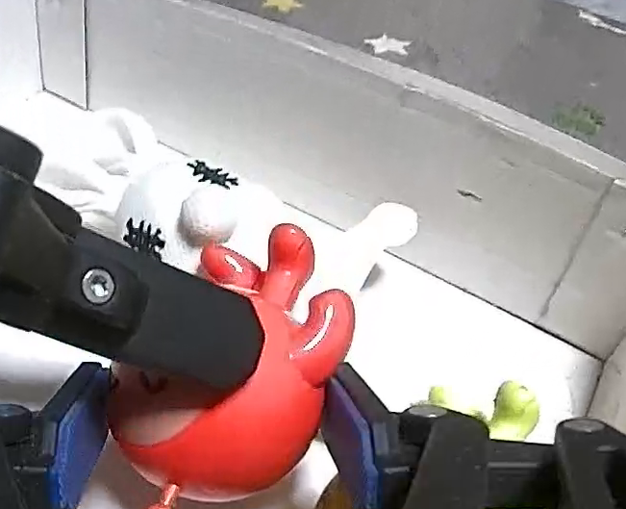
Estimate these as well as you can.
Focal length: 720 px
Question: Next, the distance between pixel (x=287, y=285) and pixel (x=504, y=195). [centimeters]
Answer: 11.5

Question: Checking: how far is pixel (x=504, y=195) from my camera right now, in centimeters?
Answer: 23.6

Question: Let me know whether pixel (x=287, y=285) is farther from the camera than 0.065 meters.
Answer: yes

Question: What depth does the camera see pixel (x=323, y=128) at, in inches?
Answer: 10.3

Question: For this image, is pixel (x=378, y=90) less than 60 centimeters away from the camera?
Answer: yes

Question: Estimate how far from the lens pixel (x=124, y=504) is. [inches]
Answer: 6.9

